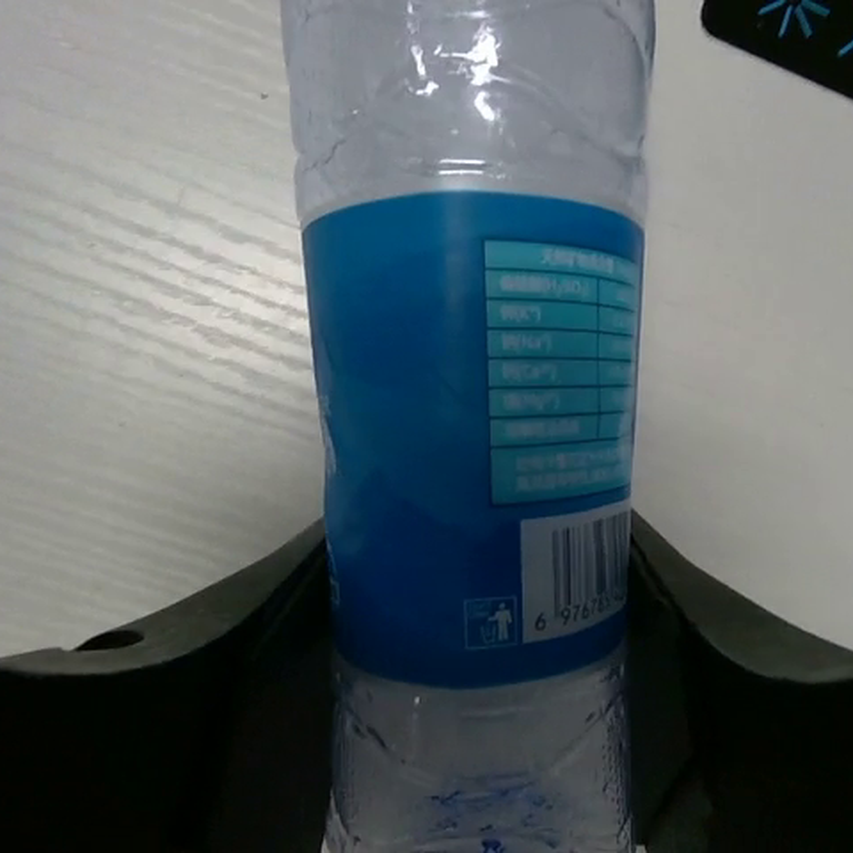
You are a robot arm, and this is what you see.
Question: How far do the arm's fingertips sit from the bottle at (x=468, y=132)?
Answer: approx 0.083 m

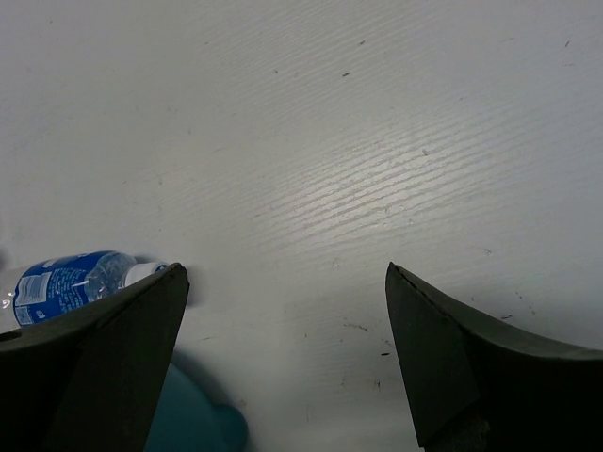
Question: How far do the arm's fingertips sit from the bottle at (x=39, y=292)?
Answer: approx 0.206 m

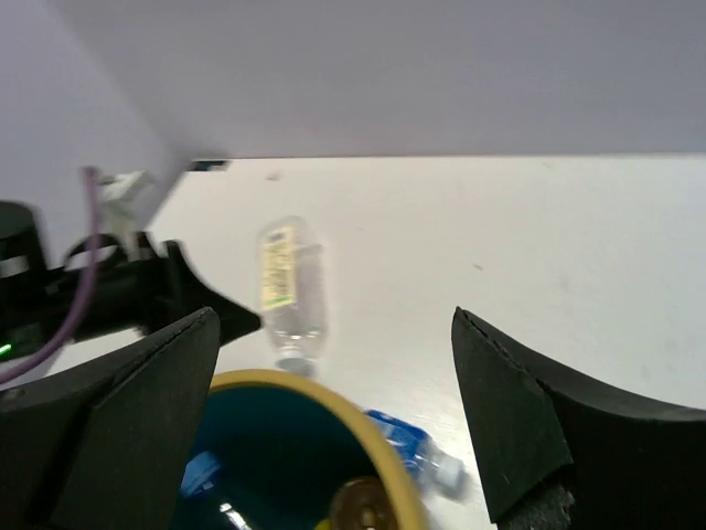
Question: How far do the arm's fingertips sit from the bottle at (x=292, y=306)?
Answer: approx 0.431 m

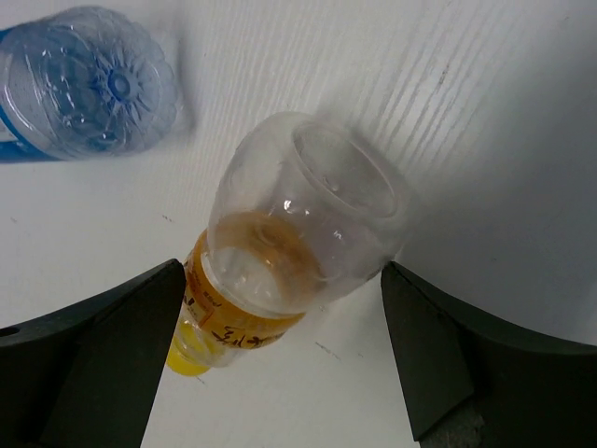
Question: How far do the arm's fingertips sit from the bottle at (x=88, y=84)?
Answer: approx 0.113 m

